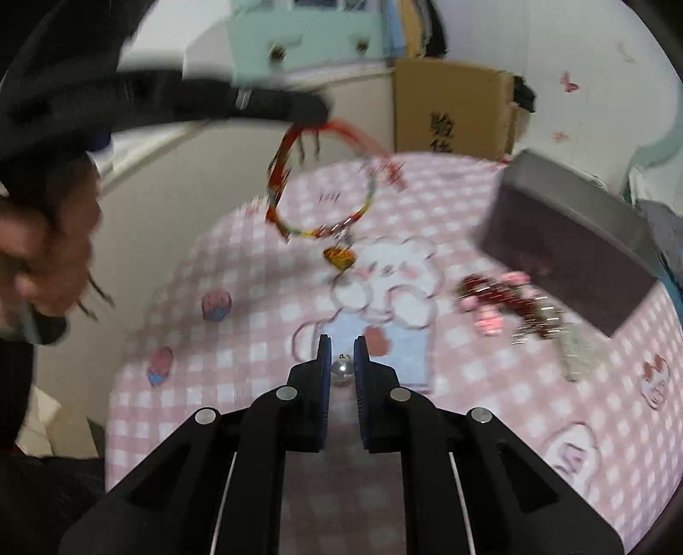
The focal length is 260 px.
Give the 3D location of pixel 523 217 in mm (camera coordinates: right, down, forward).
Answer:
(119, -39, 139)

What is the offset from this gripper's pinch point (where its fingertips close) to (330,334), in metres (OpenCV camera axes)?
(-0.008, -0.003, 0.027)

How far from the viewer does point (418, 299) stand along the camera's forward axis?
166mm

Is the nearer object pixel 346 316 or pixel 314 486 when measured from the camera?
pixel 314 486

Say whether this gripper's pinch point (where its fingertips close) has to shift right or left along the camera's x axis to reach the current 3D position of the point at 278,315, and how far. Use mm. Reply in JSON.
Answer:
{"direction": "left", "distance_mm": 43}

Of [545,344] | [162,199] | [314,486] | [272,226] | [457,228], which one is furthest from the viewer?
[162,199]

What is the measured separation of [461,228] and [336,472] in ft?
0.662

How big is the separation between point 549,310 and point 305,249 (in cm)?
19.2

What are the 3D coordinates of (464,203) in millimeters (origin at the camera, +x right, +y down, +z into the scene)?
(120, -73, 230)

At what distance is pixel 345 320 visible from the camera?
0.532ft

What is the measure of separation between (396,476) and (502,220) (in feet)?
0.552

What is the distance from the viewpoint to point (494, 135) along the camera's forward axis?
0.736 m

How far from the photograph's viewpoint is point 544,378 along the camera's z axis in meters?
0.114

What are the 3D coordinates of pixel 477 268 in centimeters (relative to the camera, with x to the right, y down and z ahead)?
(10.0, -0.7, 17.6)

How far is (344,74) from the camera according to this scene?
69.9cm

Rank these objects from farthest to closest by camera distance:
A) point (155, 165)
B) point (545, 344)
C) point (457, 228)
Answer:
point (155, 165) → point (457, 228) → point (545, 344)

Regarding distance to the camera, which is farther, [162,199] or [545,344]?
[162,199]

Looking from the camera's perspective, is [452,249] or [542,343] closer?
[542,343]

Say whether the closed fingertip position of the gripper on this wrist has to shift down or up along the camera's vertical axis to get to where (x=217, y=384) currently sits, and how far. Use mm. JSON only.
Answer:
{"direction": "down", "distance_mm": 28}

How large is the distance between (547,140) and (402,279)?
161.5cm

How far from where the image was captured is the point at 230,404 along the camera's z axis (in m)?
0.130

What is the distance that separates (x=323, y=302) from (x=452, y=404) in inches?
4.01

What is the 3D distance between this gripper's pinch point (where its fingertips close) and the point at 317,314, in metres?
0.043

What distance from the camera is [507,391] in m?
0.116

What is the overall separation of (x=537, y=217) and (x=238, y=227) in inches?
9.96

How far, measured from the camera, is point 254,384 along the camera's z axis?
0.138m

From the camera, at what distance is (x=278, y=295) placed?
0.181 m
